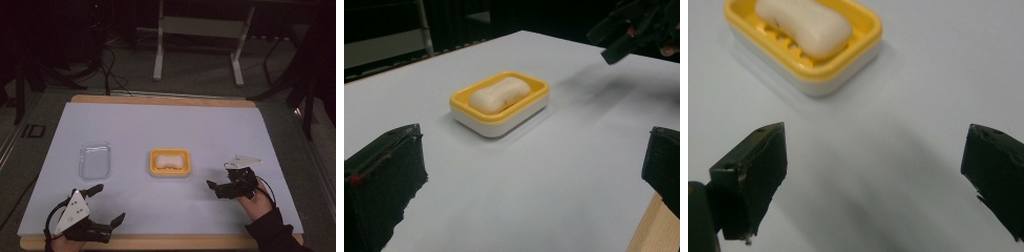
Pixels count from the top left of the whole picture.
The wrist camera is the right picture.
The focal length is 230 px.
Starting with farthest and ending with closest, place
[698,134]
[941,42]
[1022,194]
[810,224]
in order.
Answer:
[941,42]
[698,134]
[810,224]
[1022,194]

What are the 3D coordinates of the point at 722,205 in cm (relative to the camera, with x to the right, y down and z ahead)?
(-3.8, 2.3, 6.4)

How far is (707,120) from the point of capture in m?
0.184

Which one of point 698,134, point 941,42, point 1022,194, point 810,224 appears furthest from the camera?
point 941,42

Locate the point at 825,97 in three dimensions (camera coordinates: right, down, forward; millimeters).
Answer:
(-27, -26, 202)

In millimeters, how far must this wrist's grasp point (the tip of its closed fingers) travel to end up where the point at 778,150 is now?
46

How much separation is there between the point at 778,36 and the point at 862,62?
89mm

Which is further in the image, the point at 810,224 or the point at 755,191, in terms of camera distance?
the point at 810,224

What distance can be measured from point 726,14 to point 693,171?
0.443 ft

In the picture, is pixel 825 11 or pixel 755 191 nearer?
pixel 755 191

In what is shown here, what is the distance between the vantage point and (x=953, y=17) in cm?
26.7

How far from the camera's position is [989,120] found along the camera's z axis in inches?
7.93

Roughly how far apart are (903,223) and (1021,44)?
0.235 meters

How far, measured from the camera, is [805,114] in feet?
0.632

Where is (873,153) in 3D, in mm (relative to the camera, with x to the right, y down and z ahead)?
(13, 22, 180)

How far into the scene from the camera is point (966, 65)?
0.231 meters

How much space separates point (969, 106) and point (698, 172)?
22.9cm

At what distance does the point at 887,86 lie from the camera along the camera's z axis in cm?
21.2

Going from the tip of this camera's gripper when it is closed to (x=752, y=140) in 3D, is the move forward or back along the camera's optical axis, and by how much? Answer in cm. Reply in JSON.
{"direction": "back", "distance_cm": 3.6}

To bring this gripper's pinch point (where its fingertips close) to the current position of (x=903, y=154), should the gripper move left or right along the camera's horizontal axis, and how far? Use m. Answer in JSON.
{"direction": "right", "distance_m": 0.030}

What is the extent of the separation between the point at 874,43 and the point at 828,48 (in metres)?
0.040

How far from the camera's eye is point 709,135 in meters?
0.178

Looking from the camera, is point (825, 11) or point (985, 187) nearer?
point (985, 187)

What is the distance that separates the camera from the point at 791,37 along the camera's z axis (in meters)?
0.197

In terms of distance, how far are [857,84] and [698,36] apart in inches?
6.81

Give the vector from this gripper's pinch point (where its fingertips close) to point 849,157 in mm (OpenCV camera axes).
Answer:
(-12, 18, 65)

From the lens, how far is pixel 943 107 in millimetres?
205
